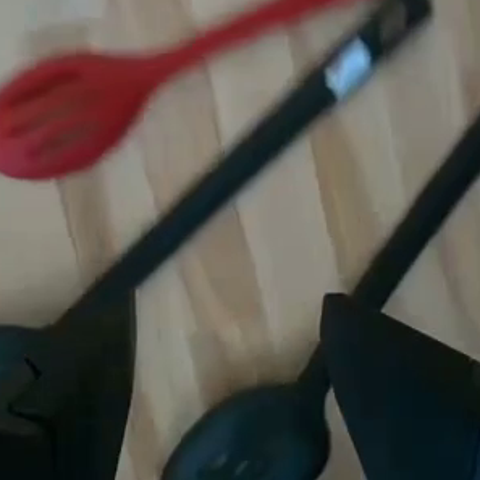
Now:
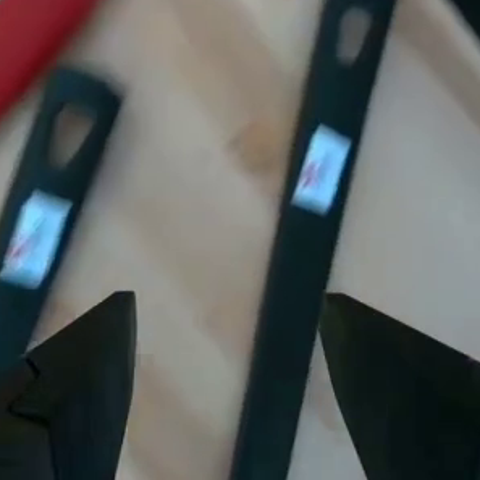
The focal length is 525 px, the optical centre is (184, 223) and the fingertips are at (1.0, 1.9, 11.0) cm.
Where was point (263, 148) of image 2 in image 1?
[477, 84]
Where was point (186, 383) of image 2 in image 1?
[375, 191]
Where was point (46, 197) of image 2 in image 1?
[362, 45]
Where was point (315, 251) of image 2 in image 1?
[474, 160]
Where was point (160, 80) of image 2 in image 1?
[443, 20]
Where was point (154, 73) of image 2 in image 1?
[441, 12]
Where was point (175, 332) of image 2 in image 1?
[383, 159]
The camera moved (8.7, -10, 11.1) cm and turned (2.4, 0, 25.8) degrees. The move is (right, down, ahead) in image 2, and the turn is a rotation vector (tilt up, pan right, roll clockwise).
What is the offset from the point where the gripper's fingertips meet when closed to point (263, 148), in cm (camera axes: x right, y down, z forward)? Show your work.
In image 1: (477, 84)
Lens distortion: small
With the camera's turn undone = (477, 84) rotated by (-2.4, 0, -25.8) degrees = (389, -5)
Disparity in y = -5 − 148 = -153 px
Pixels from centre = -5 − 223 = -228 px
Depth = (focal length × move down − pixels from centre × move ahead) / disparity = (525 × (-10) − (-228) × 11.1) / (-153) = (-5250 − (-2530.8)) / (-153) = -2719.2 / (-153) = 17.8 cm
Right of the camera = (x − centre x) × depth / focal length = (263 − 184) × 17.8 / 525 = 2.7 cm
Down from the camera = (y − centre y) × depth / focal length = (148 − 223) × 17.8 / 525 = -2.5 cm
From the fingertips = (right, down, depth) − fingertips = (2.7, -2.5, 17.8) − (1.0, 1.9, 11.0) = (1.7, -4.4, 6.8) cm
Between the fingers? no
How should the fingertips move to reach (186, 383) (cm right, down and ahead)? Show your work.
In image 1: (375, 191)
Lens distortion: small
With the camera's turn undone = (375, 191) rotated by (-2.4, 0, -25.8) degrees = (346, 133)
Disparity in y = 133 − 383 = -250 px
Pixels from centre = 133 − 223 = -90 px
Depth = (focal length × move down − pixels from centre × move ahead) / disparity = (525 × (-10) − (-90) × 11.1) / (-250) = (-5250 − (-999)) / (-250) = -4251 / (-250) = 17.0 cm
Right of the camera = (x − centre x) × depth / focal length = (186 − 184) × 17.0 / 525 = 0.1 cm
Down from the camera = (y − centre y) × depth / focal length = (383 − 223) × 17.0 / 525 = 5.2 cm
From the fingertips = (right, down, depth) − fingertips = (0.1, 5.2, 17.0) − (1.0, 1.9, 11.0) = (-0.9, 3.3, 6.0) cm
Between the fingers? no
